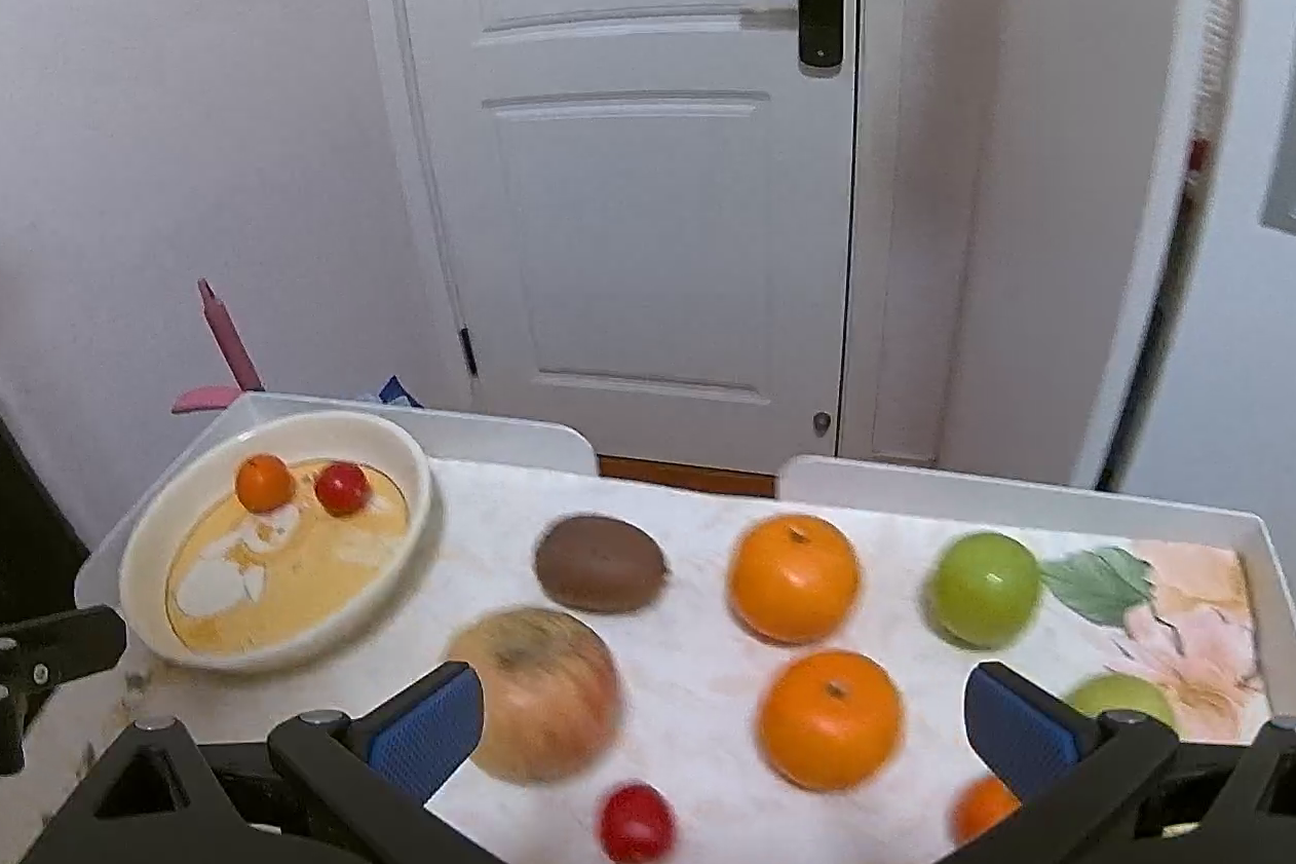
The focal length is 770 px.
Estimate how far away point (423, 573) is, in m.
0.386
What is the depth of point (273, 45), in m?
0.841
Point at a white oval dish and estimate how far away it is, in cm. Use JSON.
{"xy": [339, 434], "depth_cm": 43.7}
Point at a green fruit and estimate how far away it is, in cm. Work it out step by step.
Pixel: (984, 587)
Edge pixels: (960, 639), (1010, 539)
Size in pixels = √((1010 - 960)² + (639 - 539)²) = 112 px
True size ≈ 5.0 cm
Distance from the camera = focal length · true size / size in pixels = 770 · 5.0 / 112 = 34.4 cm
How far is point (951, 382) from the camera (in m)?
1.272
